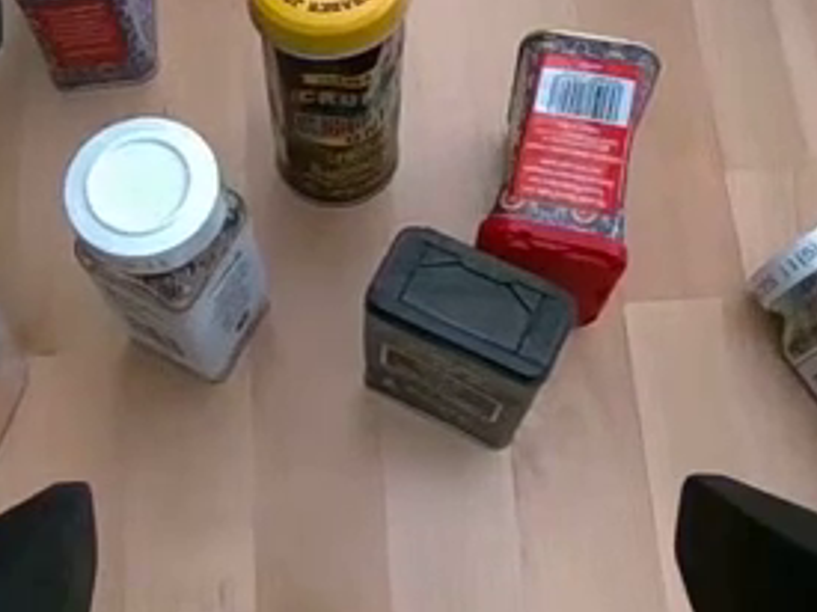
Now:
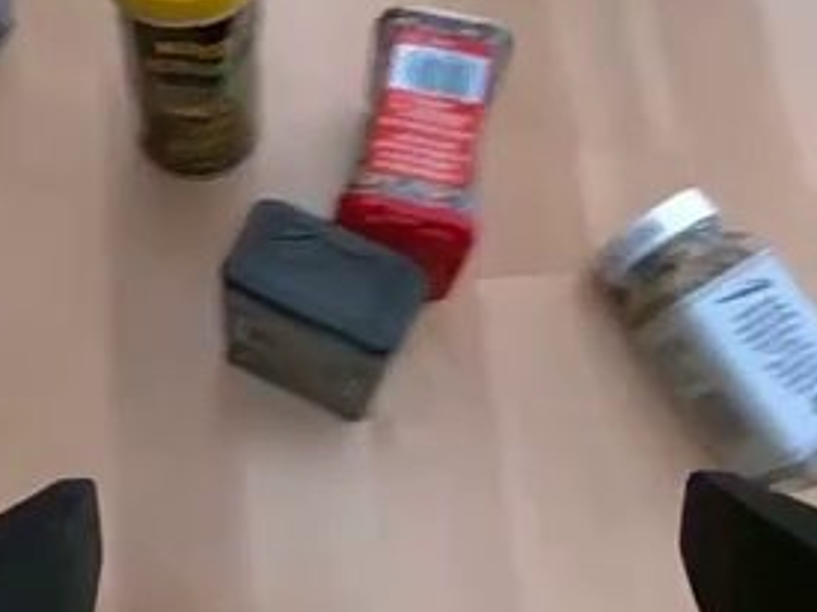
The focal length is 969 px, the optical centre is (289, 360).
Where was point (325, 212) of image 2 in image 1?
[468, 237]
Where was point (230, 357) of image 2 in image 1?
[372, 383]
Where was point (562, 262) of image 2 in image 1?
[716, 285]
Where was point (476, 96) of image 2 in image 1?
[623, 119]
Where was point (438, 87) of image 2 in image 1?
[583, 111]
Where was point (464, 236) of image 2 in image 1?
[613, 261]
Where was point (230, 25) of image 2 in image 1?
[375, 55]
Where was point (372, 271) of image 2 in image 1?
[518, 298]
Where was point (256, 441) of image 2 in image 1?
[397, 466]
